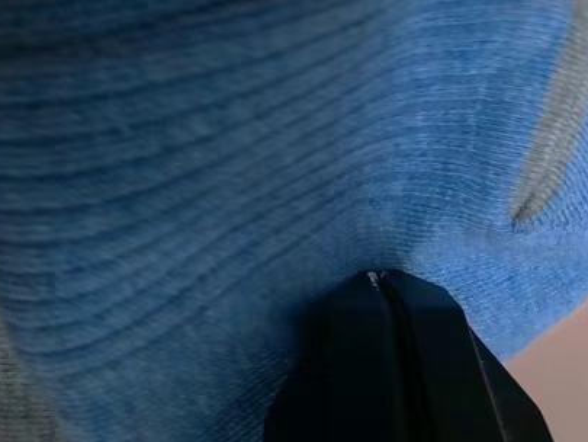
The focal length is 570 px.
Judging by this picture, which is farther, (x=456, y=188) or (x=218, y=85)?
(x=456, y=188)

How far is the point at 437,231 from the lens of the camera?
0.096 meters

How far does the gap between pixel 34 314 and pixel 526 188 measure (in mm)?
79

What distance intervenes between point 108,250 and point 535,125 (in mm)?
71

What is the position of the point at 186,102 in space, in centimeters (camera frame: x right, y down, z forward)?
(-1.1, -1.2, 6.1)

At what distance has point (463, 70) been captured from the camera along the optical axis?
0.274 feet

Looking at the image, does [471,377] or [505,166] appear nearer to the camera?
[471,377]

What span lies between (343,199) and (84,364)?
0.040 metres

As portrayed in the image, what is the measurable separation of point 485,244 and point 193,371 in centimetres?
5.6

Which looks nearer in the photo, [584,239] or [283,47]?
[283,47]

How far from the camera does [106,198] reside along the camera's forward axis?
0.062 meters

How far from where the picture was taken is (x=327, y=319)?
0.074m

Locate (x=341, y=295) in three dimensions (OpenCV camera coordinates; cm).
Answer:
(0.7, 1.1, 8.0)

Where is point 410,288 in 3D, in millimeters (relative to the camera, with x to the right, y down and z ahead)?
(17, 10, 81)

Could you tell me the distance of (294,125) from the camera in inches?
2.72

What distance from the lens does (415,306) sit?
7.5 centimetres

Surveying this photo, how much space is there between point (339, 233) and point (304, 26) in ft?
0.103

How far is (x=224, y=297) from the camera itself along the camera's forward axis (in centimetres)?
7.4

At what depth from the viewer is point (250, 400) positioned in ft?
0.266

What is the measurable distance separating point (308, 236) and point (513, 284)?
4.9 centimetres

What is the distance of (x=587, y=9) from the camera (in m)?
0.091
